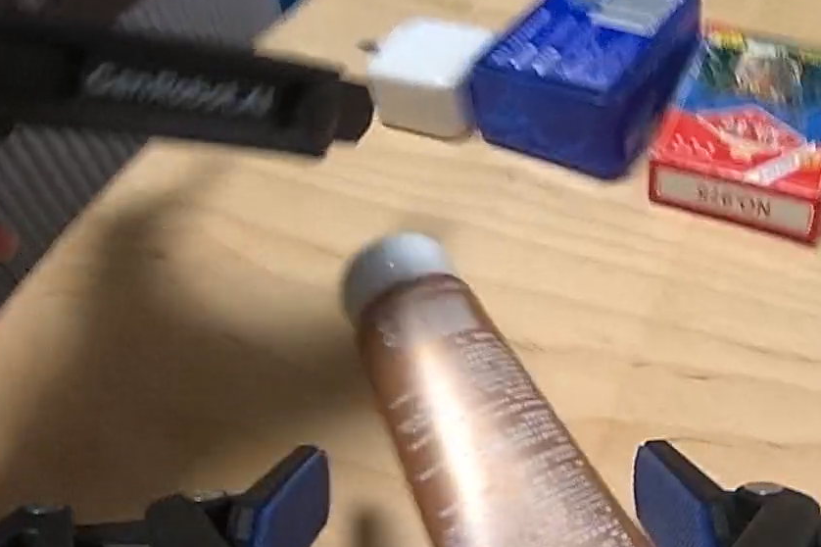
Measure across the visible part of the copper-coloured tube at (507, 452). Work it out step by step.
True span ≈ 3.9 cm
Endpoints: (421, 514), (557, 417)
Span in the image = √((557 − 421)² + (514 − 417)²) = 167 px
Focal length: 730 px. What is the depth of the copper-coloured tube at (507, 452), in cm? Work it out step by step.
Distance = focal length × true span ÷ span in the image = 730 × 3.9 ÷ 167 = 17.0 cm
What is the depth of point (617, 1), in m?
0.264
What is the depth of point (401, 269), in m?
0.190
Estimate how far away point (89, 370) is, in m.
0.227
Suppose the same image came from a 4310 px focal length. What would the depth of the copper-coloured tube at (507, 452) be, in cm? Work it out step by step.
Distance = focal length × true span ÷ span in the image = 4310 × 3.9 ÷ 167 = 100.7 cm
